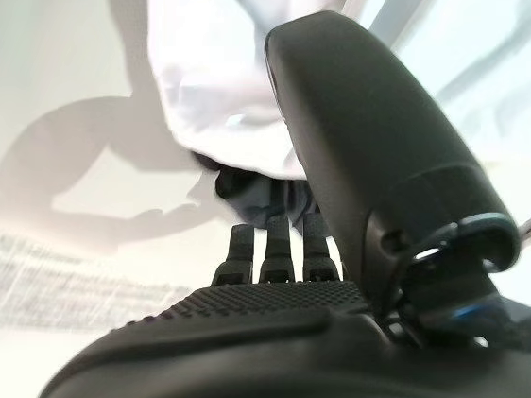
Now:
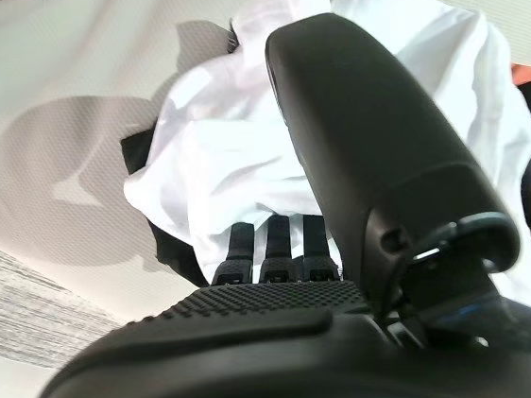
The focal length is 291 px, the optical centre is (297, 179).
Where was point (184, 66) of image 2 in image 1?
out of view
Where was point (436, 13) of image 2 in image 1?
out of view
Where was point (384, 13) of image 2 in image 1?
out of view
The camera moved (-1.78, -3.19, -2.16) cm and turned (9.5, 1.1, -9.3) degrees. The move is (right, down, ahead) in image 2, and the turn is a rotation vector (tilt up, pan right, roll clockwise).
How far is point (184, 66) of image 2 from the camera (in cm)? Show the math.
Match in image 1: out of view, so can't triangulate
Estimated depth ≈ 26.6 cm
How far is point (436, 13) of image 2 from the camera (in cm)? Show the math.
Match in image 1: out of view, so can't triangulate
Estimated depth ≈ 18.6 cm
